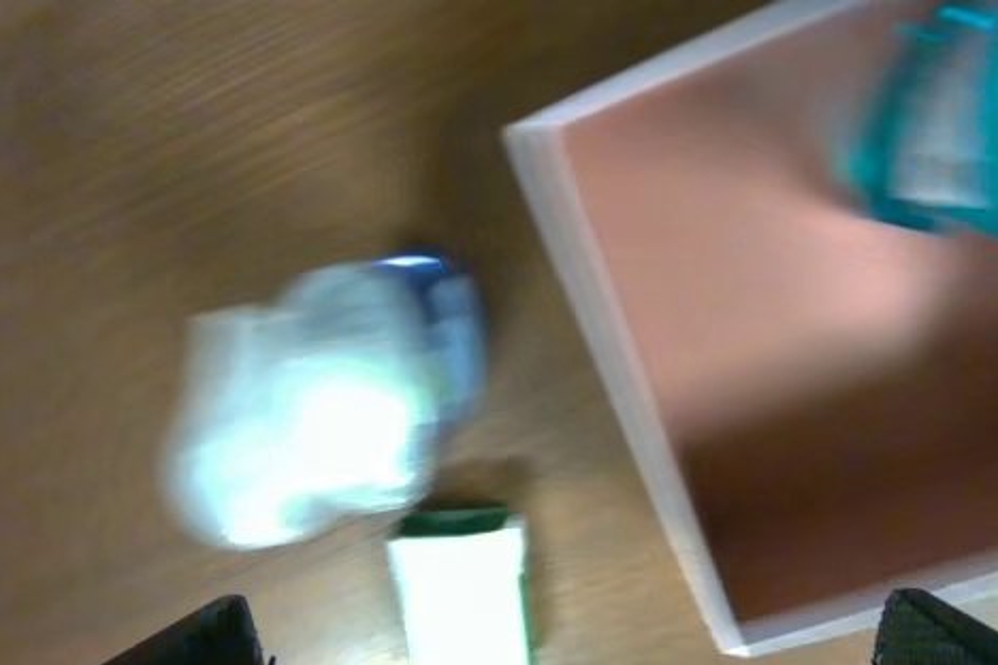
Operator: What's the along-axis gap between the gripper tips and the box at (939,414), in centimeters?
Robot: About 19.7 cm, forward only.
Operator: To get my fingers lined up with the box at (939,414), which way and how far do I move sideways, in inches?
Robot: I'd say 6.3 in right.
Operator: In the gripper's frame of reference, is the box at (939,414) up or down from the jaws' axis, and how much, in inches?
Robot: Move 2.9 in down.
